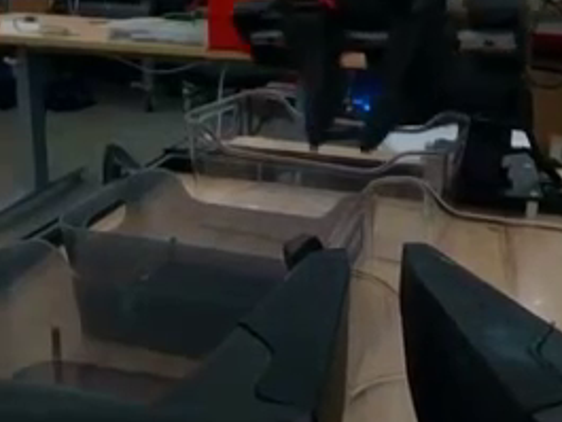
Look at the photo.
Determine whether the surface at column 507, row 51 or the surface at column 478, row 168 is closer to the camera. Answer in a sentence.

The surface at column 507, row 51 is nearer.

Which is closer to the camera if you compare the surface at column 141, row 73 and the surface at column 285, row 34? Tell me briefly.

Should be the surface at column 285, row 34.

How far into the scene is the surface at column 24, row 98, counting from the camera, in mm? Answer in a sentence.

It's roughly 3400 mm from the lens.

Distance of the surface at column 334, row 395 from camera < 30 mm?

no

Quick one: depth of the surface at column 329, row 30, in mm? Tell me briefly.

Looks like 397 mm.

